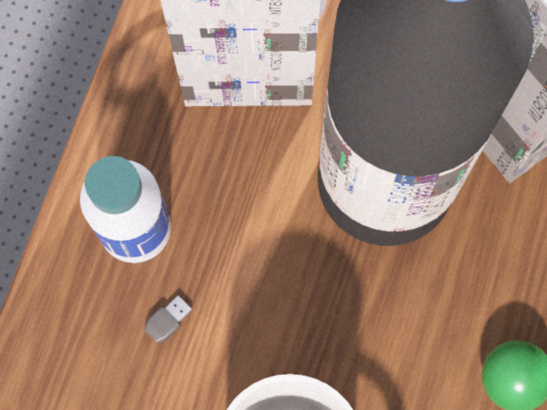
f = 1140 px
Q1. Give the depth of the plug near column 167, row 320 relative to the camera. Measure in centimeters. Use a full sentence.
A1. The plug near column 167, row 320 sits 69.5 cm from the camera.

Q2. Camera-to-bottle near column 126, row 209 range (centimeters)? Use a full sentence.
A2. The bottle near column 126, row 209 lies at roughly 62.5 cm from the camera.

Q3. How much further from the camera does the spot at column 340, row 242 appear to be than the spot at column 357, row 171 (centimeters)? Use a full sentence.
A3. The extra depth of the spot at column 340, row 242 over the spot at column 357, row 171 is 12.5 cm.

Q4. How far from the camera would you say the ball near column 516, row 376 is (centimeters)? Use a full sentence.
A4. The camera depth at the ball near column 516, row 376 is 65.3 cm.

